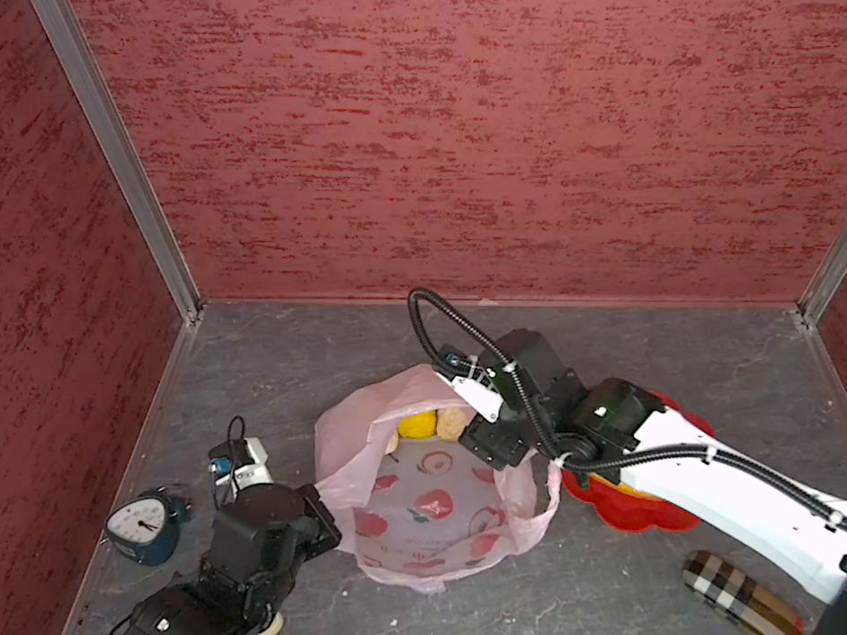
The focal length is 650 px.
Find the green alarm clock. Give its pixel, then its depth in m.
(145, 525), 0.903 m
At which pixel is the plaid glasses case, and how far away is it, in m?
(747, 603), 0.845 m
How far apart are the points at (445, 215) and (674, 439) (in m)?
0.694
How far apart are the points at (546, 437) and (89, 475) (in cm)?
74.4
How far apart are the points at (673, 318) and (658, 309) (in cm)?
3.3
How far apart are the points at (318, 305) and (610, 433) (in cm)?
82.1
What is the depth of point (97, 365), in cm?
98.2
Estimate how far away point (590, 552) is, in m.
0.931
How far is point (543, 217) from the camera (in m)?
1.112
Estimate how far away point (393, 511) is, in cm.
96.7
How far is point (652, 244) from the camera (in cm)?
116.4
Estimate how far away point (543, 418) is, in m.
0.590
